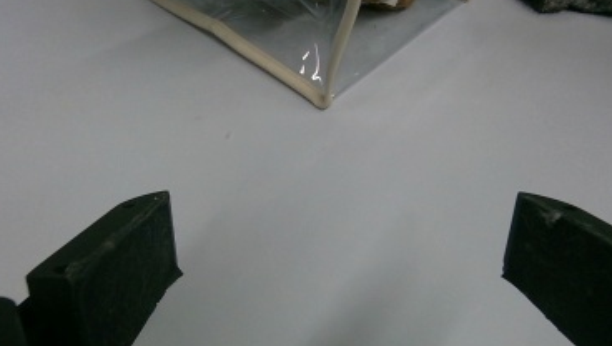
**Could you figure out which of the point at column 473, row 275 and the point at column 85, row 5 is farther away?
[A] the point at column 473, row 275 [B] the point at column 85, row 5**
B

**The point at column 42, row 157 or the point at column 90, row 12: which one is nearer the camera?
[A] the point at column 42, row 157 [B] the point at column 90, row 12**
A

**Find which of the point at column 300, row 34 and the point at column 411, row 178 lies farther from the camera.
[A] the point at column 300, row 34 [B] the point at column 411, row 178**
A

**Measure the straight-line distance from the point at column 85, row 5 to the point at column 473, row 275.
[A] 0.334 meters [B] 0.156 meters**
A

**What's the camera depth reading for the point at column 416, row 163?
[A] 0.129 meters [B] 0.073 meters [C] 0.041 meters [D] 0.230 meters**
D

